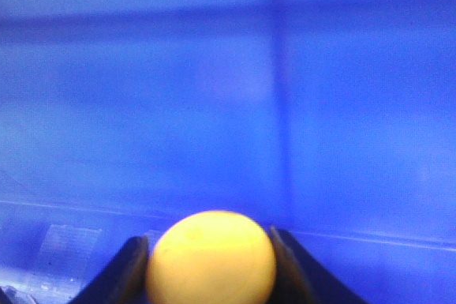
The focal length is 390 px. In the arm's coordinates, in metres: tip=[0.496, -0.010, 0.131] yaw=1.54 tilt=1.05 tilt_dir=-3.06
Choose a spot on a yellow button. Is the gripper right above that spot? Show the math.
Yellow button: at (210, 272)
Spot straight below the gripper: (208, 264)
Offset right in the picture ~ 0.004 m
Offset up in the picture ~ -0.011 m
Picture right, in the arm's axes = (cos(yaw), sin(yaw)) = (cos(1.54), sin(1.54)) = (0.031, 1.000)
Picture up, in the arm's axes = (-sin(yaw), cos(yaw)) = (-1.000, 0.031)
Move = offset right * picture right + offset up * picture up = 0.004 * (0.031, 1.000) + (-0.011) * (-1.000, 0.031) = (0.011, 0.004) m
Goal = tip + move = (0.496, -0.010) + (0.011, 0.004) = (0.507, -0.006) m
Length of the move = sqrt(0.011**2 + 0.004**2) = 0.012 m
Lined up (within 0.02 m)? 0.012 < 0.02, so yes
